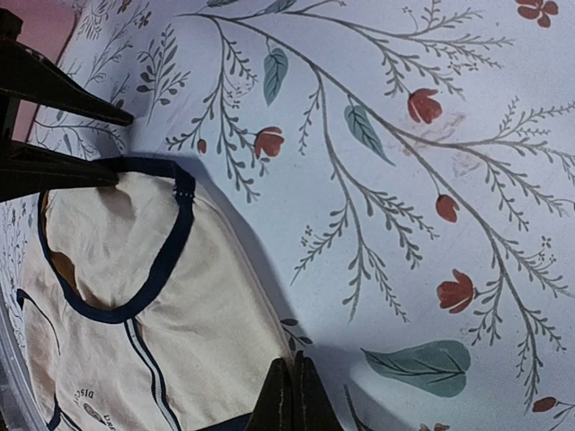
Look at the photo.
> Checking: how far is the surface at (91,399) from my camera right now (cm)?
14.5 centimeters
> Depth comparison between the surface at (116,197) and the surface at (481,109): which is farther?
The surface at (116,197)
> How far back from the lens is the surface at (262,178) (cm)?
10.5 centimeters
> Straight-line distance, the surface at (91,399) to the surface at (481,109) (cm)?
25.0 centimeters
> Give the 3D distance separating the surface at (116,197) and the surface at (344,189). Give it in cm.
11.1 centimeters
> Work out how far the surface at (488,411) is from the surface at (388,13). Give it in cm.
13.6 centimeters
